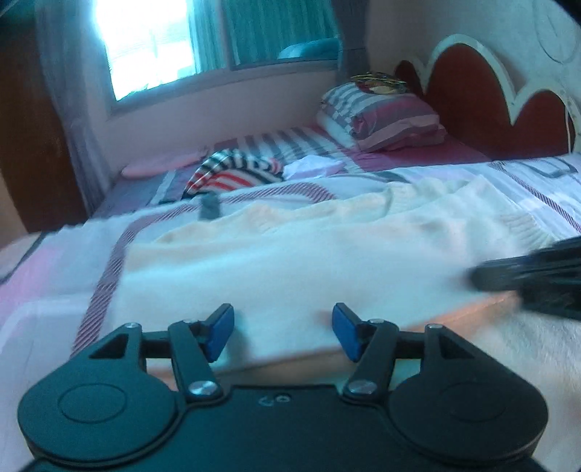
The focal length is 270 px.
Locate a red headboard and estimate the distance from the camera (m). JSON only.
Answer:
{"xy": [472, 90], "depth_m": 0.949}

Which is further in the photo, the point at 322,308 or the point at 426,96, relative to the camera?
the point at 426,96

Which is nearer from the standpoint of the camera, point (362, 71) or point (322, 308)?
point (322, 308)

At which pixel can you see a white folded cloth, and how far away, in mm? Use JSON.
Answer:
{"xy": [312, 167], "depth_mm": 974}

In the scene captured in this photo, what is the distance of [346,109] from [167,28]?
135.4 cm

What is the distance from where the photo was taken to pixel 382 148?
1.153 m

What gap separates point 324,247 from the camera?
22.1 cm

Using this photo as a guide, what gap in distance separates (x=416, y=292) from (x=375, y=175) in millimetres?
211

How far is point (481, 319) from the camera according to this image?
5.52 inches

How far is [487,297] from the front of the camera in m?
0.151

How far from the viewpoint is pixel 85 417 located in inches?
1.55

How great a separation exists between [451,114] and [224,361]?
1620 mm

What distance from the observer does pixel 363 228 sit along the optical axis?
0.773ft

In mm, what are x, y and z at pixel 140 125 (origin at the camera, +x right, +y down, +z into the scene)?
(-930, -781, 1460)

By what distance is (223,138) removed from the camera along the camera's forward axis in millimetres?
1641

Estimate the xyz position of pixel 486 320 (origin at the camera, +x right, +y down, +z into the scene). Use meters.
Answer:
(0.136, 0.050, 0.139)

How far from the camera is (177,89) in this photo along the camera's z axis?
142.3 centimetres

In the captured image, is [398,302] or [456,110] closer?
[398,302]

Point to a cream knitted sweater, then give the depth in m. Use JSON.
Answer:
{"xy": [309, 254], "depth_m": 0.216}

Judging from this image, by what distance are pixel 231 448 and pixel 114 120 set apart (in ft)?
6.372
